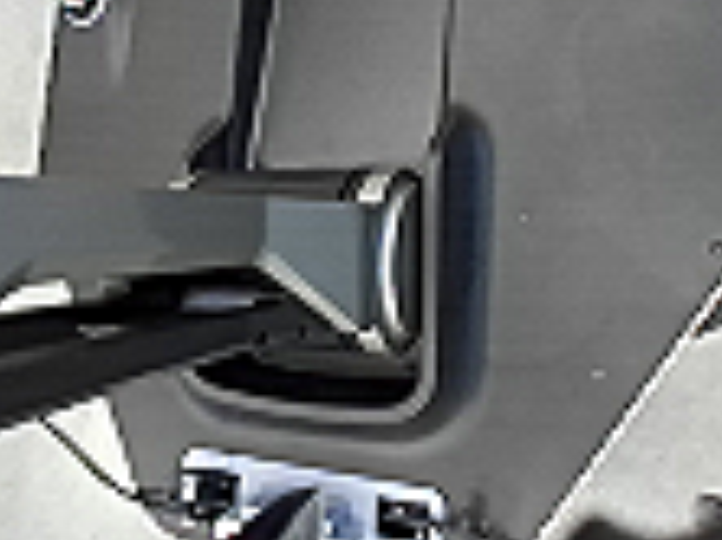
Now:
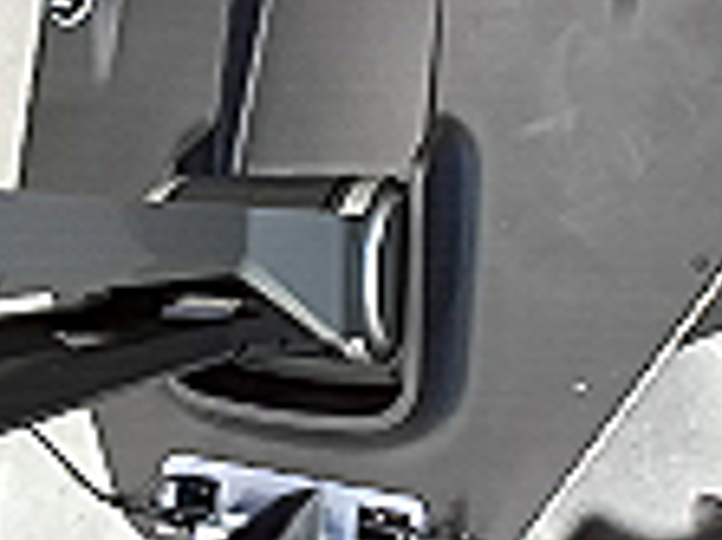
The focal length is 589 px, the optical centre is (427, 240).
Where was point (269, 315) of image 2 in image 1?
[287, 303]
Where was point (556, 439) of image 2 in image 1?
[575, 427]
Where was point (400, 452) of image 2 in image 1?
[418, 445]
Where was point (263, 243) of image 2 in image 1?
[281, 233]
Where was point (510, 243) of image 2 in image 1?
[525, 232]
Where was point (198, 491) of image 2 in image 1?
[218, 484]
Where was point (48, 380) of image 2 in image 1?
[72, 367]
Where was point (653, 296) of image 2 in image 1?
[671, 282]
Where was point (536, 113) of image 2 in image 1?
[549, 101]
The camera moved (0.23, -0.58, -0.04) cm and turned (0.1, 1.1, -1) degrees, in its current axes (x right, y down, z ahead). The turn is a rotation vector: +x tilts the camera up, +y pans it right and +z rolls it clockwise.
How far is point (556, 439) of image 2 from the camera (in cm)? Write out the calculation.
In image 1: (575, 427)
Lens distortion: small
Corrected for the turn = (575, 427) rotated by (-0.1, -1.1, 1) degrees = (560, 430)
Shift in y = 430 - 439 = -9 px, too small to triangulate
Depth ≈ 37.5 cm
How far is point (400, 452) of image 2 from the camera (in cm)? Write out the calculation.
In image 1: (418, 445)
Lens distortion: small
Corrected for the turn = (418, 445) rotated by (-0.1, -1.1, 1) degrees = (403, 446)
Shift in y = 446 - 452 = -6 px, too small to triangulate
Depth ≈ 40.2 cm
